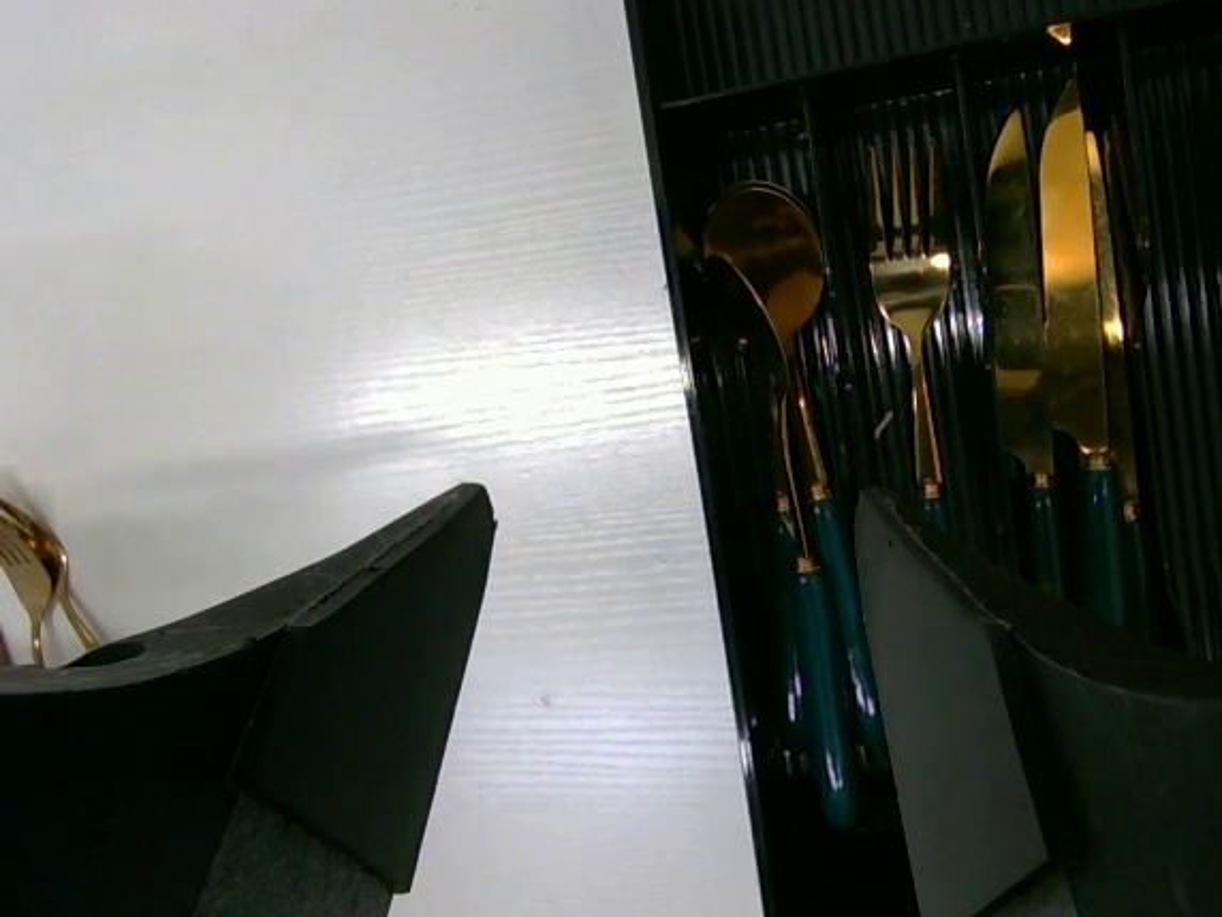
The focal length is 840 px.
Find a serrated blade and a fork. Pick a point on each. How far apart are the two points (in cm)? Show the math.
Serrated blade: pixel (1013, 253), depth ≈ 25.9 cm
Fork: pixel (909, 253), depth ≈ 26.5 cm
Difference across the image ≈ 3.1 cm
Depth difference = 26.5 - 25.9 = 0.6 cm
Total distance = sqrt(difference across the image^2 + depth difference^2) = sqrt(3.1^2 + 0.6^2) = 3.2 cm
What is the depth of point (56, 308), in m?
0.341
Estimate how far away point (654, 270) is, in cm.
28.8
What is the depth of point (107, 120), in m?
0.328
